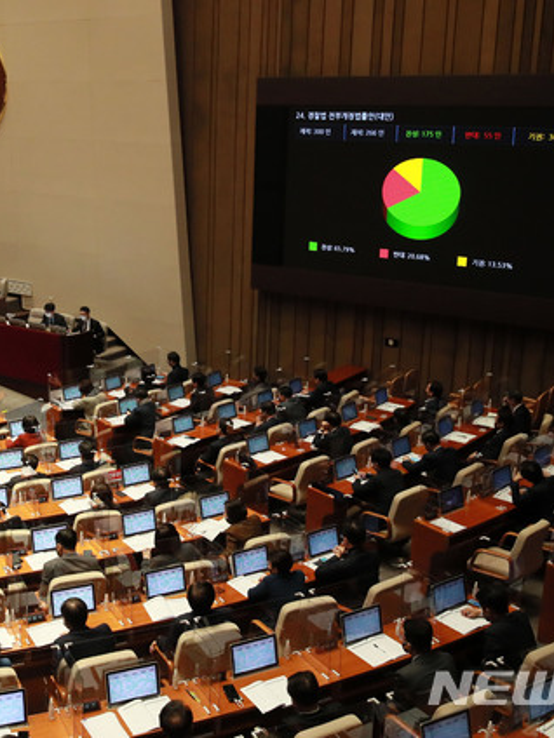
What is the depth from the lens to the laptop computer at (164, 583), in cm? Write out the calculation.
Edge pixels: (143, 586), (185, 577)
Actual span across the view ≈ 32.9 cm
Span in pixels = √((185 − 143)² + (586 − 577)²) = 43 px
Focal length ≈ 1030 px
Distance from the camera = focal length × actual span / span in pixels = 1030 × 32.9 / 43 = 788.1 cm
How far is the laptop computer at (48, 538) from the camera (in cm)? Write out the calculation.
Edge pixels: (33, 528), (64, 528)
Actual span across the view ≈ 27.2 cm
Span in pixels = 64 − 33 = 31 px
Distance from the camera = focal length × actual span / span in pixels = 1030 × 27.2 / 31 = 903.7 cm
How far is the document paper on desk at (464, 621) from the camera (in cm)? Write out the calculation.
Edge pixels: (433, 618), (487, 624)
Actual span across the view ≈ 39.1 cm
Span in pixels = √((487 − 433)² + (624 − 618)²) = 54 px
Distance from the camera = focal length × actual span / span in pixels = 1030 × 39.1 / 54 = 745.8 cm
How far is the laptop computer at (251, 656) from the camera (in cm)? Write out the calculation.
Edge pixels: (230, 661), (277, 650)
Actual span across the view ≈ 32.2 cm
Span in pixels = √((277 − 230)² + (661 − 650)²) = 48 px
Distance from the camera = focal length × actual span / span in pixels = 1030 × 32.2 / 48 = 691.0 cm
